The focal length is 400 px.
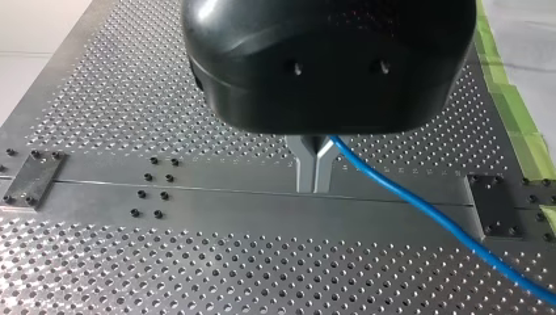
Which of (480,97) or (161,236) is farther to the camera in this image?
(480,97)

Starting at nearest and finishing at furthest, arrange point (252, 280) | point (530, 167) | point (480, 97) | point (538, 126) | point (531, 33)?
point (252, 280), point (530, 167), point (538, 126), point (480, 97), point (531, 33)

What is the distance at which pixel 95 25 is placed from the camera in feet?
2.635

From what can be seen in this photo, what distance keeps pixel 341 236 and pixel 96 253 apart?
11.85 inches

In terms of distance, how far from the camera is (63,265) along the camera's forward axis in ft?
1.565

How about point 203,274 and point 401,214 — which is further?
point 401,214

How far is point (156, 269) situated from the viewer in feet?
1.550

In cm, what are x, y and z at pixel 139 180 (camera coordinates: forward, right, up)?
(55.6, -19.9, -1.5)

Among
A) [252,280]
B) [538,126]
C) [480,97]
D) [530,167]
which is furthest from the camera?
[480,97]

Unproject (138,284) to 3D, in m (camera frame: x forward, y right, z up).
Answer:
(0.460, -0.166, -0.131)

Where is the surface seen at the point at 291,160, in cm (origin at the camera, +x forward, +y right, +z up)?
(58.4, 1.4, 1.3)

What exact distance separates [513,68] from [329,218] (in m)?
0.490

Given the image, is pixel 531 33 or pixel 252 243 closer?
pixel 252 243

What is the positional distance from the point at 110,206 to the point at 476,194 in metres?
0.490

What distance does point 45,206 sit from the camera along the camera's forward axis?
52.6 cm

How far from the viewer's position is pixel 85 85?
2.248ft

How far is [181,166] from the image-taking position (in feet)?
1.881

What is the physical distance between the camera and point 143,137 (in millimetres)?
609

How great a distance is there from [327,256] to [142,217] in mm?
243

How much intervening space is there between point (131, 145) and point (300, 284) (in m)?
0.329

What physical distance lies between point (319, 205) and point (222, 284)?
0.163 meters

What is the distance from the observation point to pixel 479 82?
70.3cm

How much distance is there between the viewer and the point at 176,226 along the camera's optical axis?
0.509 meters
